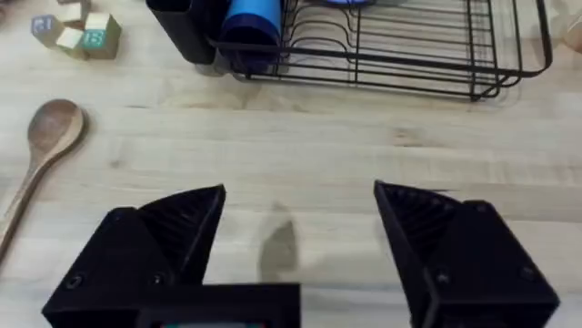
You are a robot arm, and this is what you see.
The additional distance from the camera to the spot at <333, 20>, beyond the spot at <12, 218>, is 10.1 centimeters.
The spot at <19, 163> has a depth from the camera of 43.9 centimeters.
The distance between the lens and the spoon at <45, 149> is 43.7 centimeters.
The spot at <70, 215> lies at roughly 41.8 centimeters from the camera.
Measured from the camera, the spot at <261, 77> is 48.1 centimeters away.
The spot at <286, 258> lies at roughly 40.1 centimeters from the camera.
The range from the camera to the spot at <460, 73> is 48.3 centimeters.
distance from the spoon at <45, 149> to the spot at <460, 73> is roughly 58.2 centimeters
